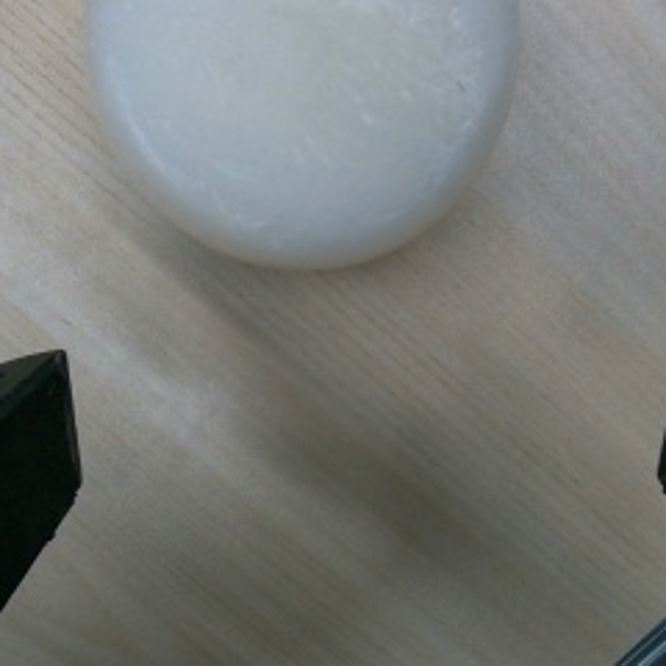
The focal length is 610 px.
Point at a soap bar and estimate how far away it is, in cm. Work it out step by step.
Position in the image: (306, 117)
Edges: (109, 134), (498, 134)
Apparent size = 498 - 109 = 389 px
Actual size ~ 6.1 cm
Depth = focal length * actual size / apparent size = 610 * 6.1 / 389 = 9.6 cm
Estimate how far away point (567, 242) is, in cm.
12.7
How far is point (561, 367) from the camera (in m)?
0.132
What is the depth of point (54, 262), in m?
0.127
